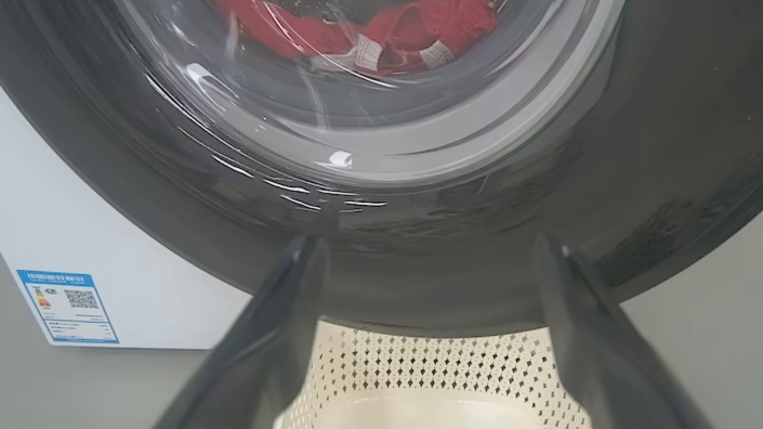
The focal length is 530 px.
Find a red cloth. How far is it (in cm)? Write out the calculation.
Location: (418, 35)
Edges: (237, 21), (482, 35)
Size in pixels = sqrt((482 - 237)^2 + (35 - 21)^2) = 245 px
True size ≈ 20.3 cm
Depth = focal length * true size / size in pixels = 530 * 20.3 / 245 = 43.9 cm
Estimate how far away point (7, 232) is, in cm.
46.2
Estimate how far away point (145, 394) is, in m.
0.56
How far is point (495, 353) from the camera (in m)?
0.58
